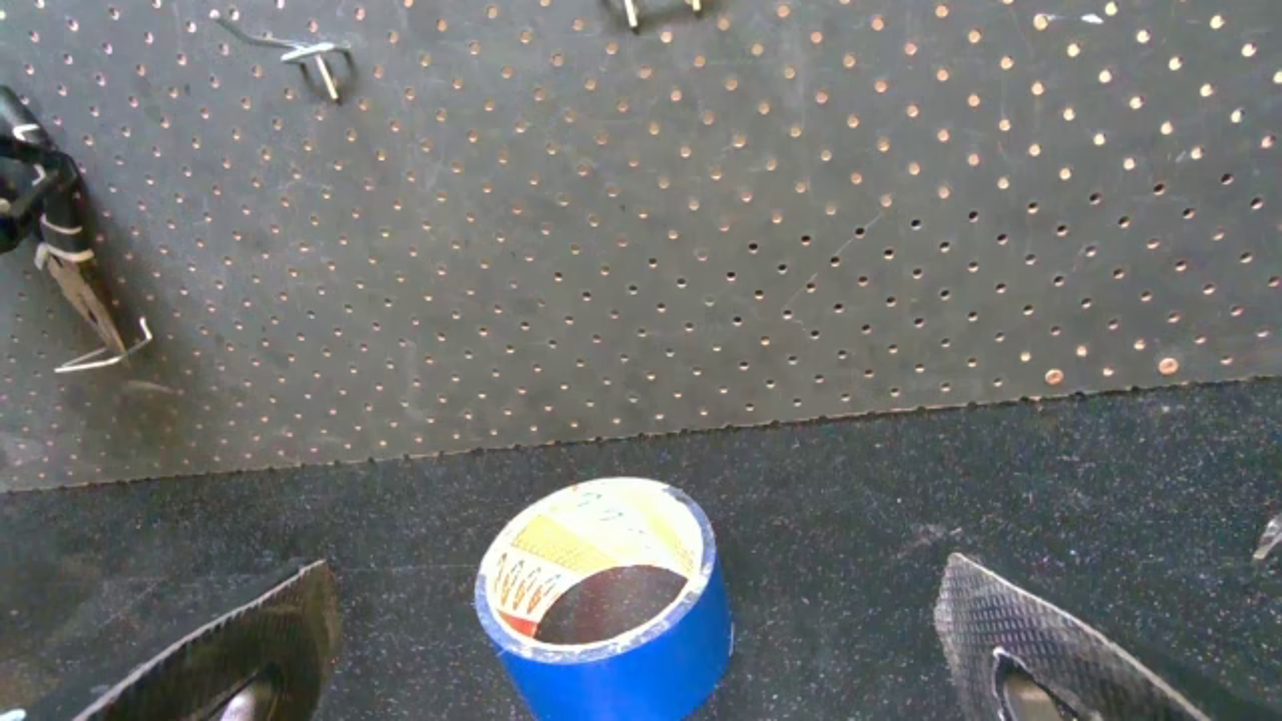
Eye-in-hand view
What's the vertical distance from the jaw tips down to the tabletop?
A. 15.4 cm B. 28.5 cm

A.

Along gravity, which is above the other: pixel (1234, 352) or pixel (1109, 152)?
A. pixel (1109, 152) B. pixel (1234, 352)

A.

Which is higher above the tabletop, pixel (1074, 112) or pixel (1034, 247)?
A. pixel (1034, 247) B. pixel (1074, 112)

B.

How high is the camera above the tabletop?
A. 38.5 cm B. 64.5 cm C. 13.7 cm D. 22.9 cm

D.

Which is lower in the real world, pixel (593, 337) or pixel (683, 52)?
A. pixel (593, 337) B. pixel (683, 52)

A.

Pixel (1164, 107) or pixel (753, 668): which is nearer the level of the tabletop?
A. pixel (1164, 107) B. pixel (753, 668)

B.

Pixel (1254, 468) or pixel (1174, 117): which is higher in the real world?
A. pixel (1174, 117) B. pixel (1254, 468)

A.

